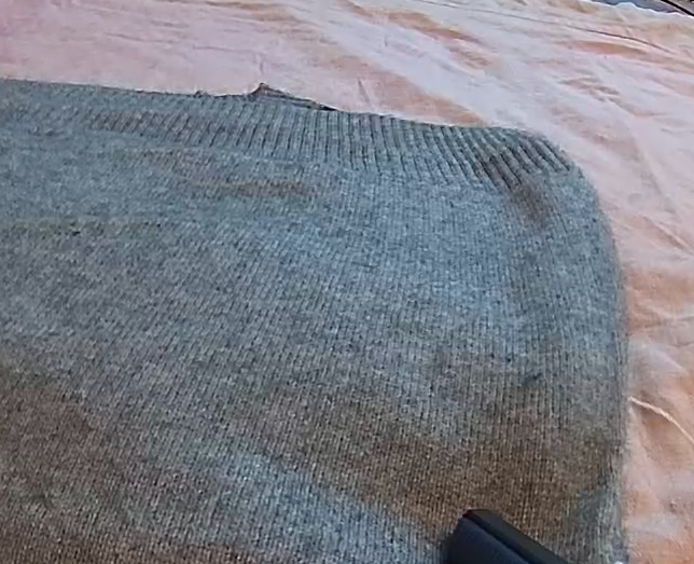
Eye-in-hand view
The spot at (582,414) lies at roughly 0.168 metres from the camera.
The camera depth at the spot at (186,201) is 0.233 metres.
The depth of the spot at (0,18) exceeds that of the spot at (332,334) by 0.268 metres.
Measured from the camera, the closer of the spot at (176,421) and the spot at (47,148) is the spot at (176,421).
The spot at (607,518) sits 0.149 metres from the camera.
The distance from the spot at (582,414) to the spot at (607,518) is 0.026 metres.
